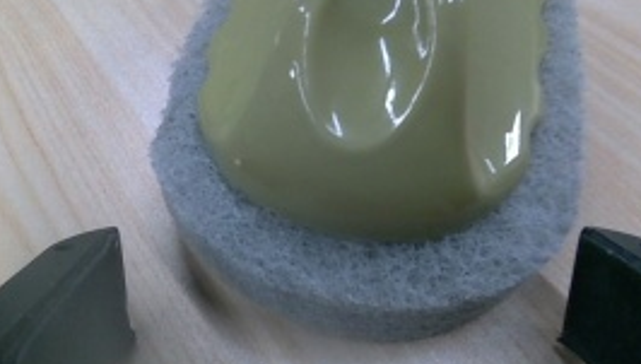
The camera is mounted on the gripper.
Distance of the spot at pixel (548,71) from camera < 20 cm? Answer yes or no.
Yes
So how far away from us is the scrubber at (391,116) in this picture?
Roughly 7.6 cm from the viewpoint.
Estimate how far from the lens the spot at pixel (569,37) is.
The camera is 11.2 cm from the spot at pixel (569,37).
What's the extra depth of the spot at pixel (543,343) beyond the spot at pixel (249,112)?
2.1 cm farther.
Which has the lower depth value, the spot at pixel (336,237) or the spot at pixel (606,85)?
It's the spot at pixel (336,237).
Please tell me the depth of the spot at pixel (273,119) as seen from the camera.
Depth: 7.8 cm.
